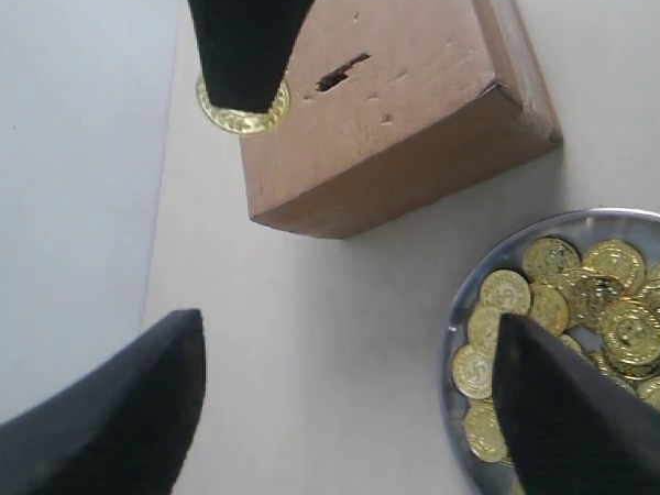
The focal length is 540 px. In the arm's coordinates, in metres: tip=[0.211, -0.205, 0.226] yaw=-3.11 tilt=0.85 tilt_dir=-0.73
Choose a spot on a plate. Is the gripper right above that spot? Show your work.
Plate: pixel (658, 235)
Where the gripper would land: (631, 329)
Gap right in the image ≈ 0.017 m
Gap up in the image ≈ 0.052 m
Image right, in the arm's axes = (cos(yaw), sin(yaw)) = (cos(-3.11), sin(-3.11)) = (-1.000, -0.032)
Image up, in the arm's axes = (-sin(yaw), cos(yaw)) = (0.032, -1.000)
Move = gap right × image right + gap up × image up = 0.017 × (-1.000, -0.032) + 0.052 × (0.032, -1.000) = (-0.015, -0.053) m
Target = tip + move = (0.211, -0.205) + (-0.015, -0.053) = (0.196, -0.258) m
Length of the move = √((-0.015)² + (-0.053)²) = 0.055 m
Lined up (within 0.02 m)? 0.055 ≥ 0.02, so no
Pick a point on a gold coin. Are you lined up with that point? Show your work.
Gold coin: pixel (504, 290)
Where the gripper would land: (631, 329)
Gap right in the image ≈ -0.071 m
Gap up in the image ≈ 0.022 m
Image right, in the arm's axes = (cos(yaw), sin(yaw)) = (cos(-3.11), sin(-3.11)) = (-1.000, -0.032)
Image up, in the arm's axes = (-sin(yaw), cos(yaw)) = (0.032, -1.000)
Move = gap right × image right + gap up × image up = -0.071 × (-1.000, -0.032) + 0.022 × (0.032, -1.000) = (0.072, -0.020) m
Target = tip + move = (0.211, -0.205) + (0.072, -0.020) = (0.283, -0.225) m
Length of the move = √(0.072² + (-0.020)²) = 0.075 m
Lined up (within 0.02 m)? 0.075 ≥ 0.02, so no
